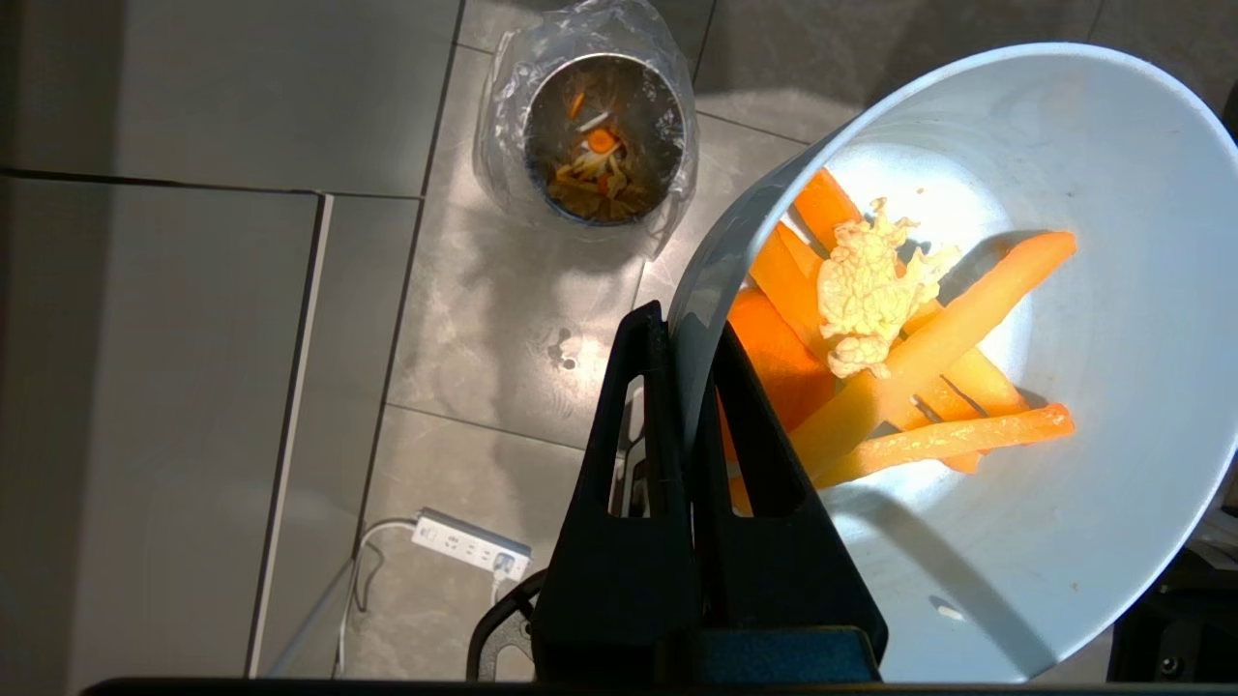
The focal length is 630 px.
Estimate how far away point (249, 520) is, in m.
0.594
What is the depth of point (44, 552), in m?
0.339
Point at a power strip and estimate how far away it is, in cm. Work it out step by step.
Location: (445, 533)
Endpoints: (417, 525), (527, 567)
Apparent size = sqrt((527 - 417)**2 + (567 - 525)**2) = 118 px
Physical size ~ 20.8 cm
Depth = focal length * physical size / apparent size = 630 * 20.8 / 118 = 111.1 cm
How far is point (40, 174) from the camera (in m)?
0.279
